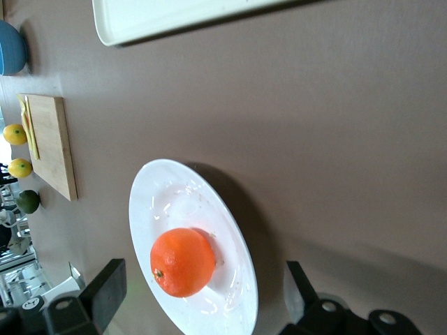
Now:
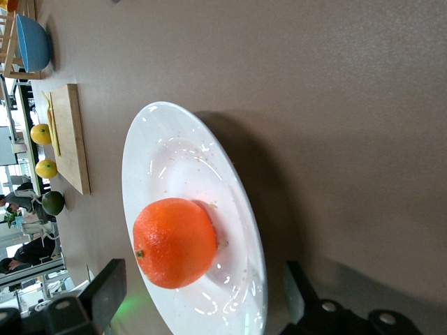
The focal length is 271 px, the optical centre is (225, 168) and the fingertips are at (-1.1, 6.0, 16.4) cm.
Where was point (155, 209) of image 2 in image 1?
[170, 240]
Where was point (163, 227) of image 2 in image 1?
[179, 255]
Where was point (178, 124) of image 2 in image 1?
[181, 175]
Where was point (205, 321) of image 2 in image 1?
[208, 319]
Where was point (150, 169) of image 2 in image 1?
[154, 200]
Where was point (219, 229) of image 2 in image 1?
[217, 252]
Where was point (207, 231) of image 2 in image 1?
[208, 254]
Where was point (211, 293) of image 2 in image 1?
[212, 298]
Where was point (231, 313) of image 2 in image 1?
[228, 312]
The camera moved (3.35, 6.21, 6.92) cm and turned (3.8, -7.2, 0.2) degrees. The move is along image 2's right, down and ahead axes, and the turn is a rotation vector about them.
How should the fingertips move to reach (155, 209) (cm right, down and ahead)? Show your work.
Match in image 1: (170, 240)
Lens distortion: small
With the camera's turn undone = (170, 240) rotated by (-3.8, 7.2, -0.2) degrees = (204, 258)
Parallax in x = 204 - 155 = 49 px
Pixels from centre = 204 - 225 = -21 px
Depth = (focal length * move right - pixels from centre * move ahead) / parallax = (271 * 3.35 - (-21) * 6.92) / 49 = (907.85 - (-145.32)) / 49 = 1053.17 / 49 = 21.5 cm
Right of the camera = (x - centre x) * depth / focal length = (155 - 225) * 21.5 / 271 = -5.6 cm
Down from the camera = (y - centre y) * depth / focal length = (209 - 168) * 21.5 / 271 = 3.3 cm
Offset = (right, down, depth) - fingertips = (-5.6, 3.3, 21.5) - (-1.1, 6.0, 16.4) = (-4.5, -2.7, 5.1) cm
If I closed now, would that point be between the fingertips? no
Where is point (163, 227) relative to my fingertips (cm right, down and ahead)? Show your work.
Match in image 1: (179, 255)
Lens distortion: small
With the camera's turn undone = (179, 255) rotated by (-3.8, 7.2, -0.2) degrees = (213, 274)
Parallax in x = 213 - 163 = 50 px
Pixels from centre = 213 - 225 = -12 px
Depth = (focal length * move right - pixels from centre * move ahead) / parallax = (271 * 3.35 - (-12) * 6.92) / 50 = (907.85 - (-83.04)) / 50 = 990.89 / 50 = 19.8 cm
Right of the camera = (x - centre x) * depth / focal length = (163 - 225) * 19.8 / 271 = -4.5 cm
Down from the camera = (y - centre y) * depth / focal length = (227 - 168) * 19.8 / 271 = 4.3 cm
Offset = (right, down, depth) - fingertips = (-4.5, 4.3, 19.8) - (-1.1, 6.0, 16.4) = (-3.4, -1.7, 3.4) cm
If I closed now, would that point be between the fingertips? no
